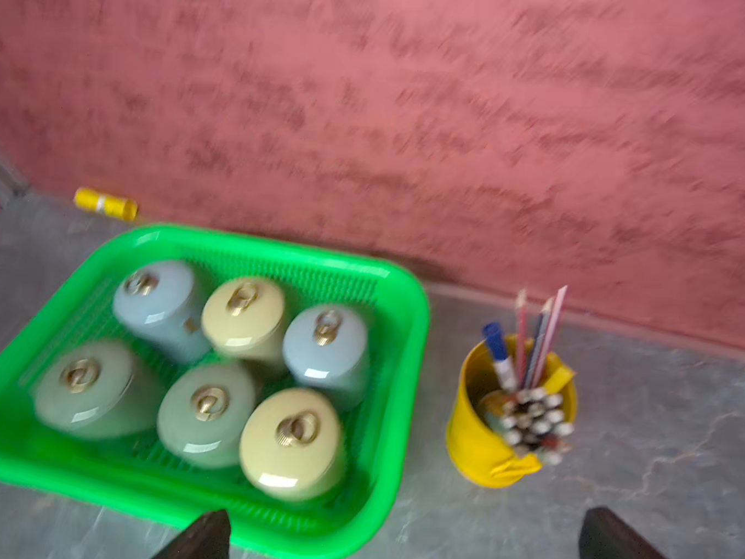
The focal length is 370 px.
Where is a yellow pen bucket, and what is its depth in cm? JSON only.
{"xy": [487, 462], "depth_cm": 32.0}
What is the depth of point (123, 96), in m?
0.452
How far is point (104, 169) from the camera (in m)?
0.564
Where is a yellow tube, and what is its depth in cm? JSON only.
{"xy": [96, 202], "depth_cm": 60.5}
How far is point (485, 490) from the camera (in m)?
0.369
